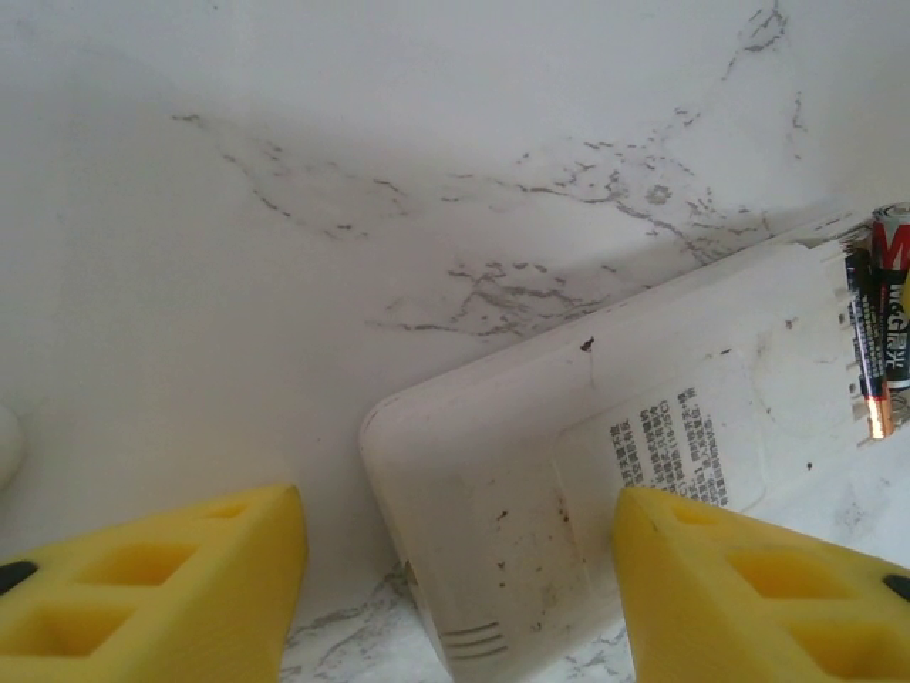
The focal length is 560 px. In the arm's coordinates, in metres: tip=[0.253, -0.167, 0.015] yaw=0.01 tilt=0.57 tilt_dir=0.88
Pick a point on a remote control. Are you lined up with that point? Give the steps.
Remote control: at (610, 456)
Going straight down, the gripper lands at: (458, 512)
Gap right in the image ≈ 0.022 m
Gap up in the image ≈ 0.011 m
Image right, in the arm's axes = (cos(yaw), sin(yaw)) = (cos(0.01), sin(0.01)) = (1.000, 0.010)
Image up, in the arm's axes = (-sin(yaw), cos(yaw)) = (-0.010, 1.000)
Move = gap right · image right + gap up · image up = 0.022 · (1.000, 0.010) + 0.011 · (-0.010, 1.000) = (0.022, 0.011) m
New position = tip + move = (0.253, -0.167) + (0.022, 0.011) = (0.275, -0.156) m
Length of the move = √(0.022² + 0.011²) = 0.025 m
Lined up (within 0.02 m)? 0.025 ≥ 0.02, so no
